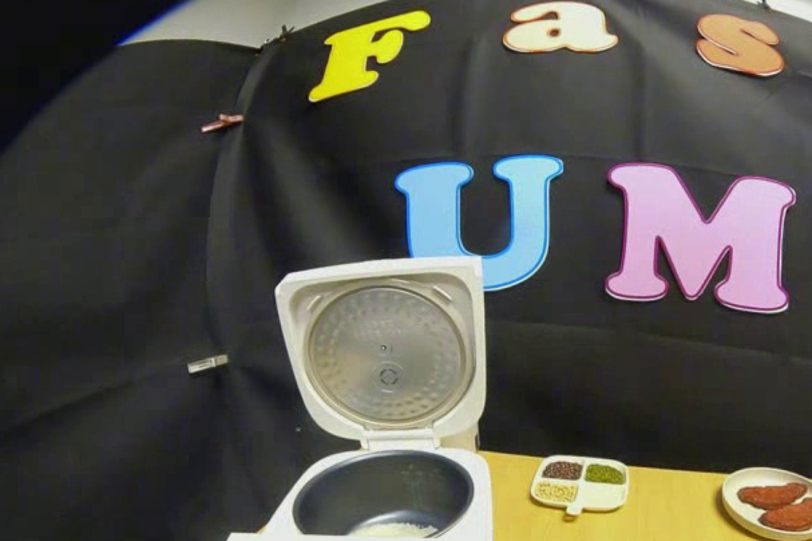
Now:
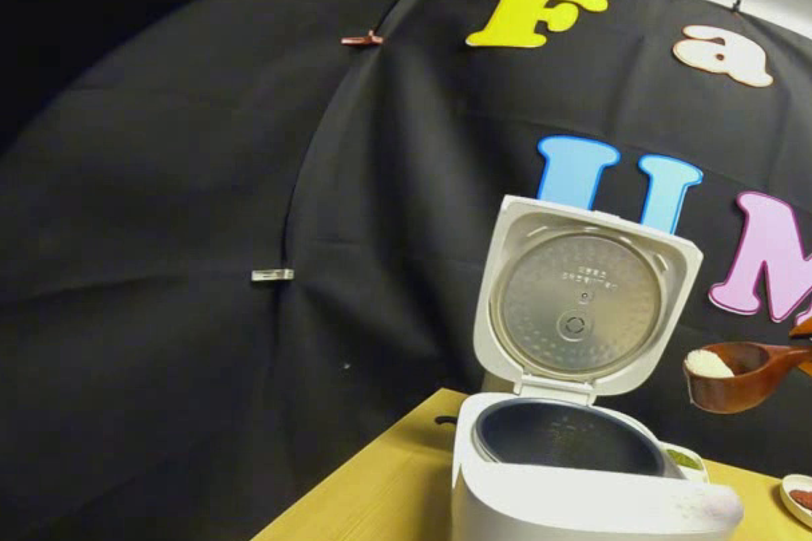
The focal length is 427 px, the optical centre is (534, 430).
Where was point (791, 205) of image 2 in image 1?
[673, 167]
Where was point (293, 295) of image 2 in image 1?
[233, 376]
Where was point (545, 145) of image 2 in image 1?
[401, 181]
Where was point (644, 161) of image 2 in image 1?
[499, 167]
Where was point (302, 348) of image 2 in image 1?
[253, 419]
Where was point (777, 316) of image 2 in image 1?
[692, 293]
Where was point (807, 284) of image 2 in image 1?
[717, 249]
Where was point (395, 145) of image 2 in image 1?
[277, 219]
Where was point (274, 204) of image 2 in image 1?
[192, 299]
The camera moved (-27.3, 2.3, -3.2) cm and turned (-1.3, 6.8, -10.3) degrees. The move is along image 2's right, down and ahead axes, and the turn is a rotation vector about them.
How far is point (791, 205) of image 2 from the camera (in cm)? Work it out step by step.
Same point in image 1: (673, 167)
Lens distortion: too large to triangulate
Estimated depth ≈ 68.1 cm
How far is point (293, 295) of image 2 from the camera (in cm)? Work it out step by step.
Same point in image 1: (233, 376)
Lens distortion: too large to triangulate
Estimated depth ≈ 80.7 cm
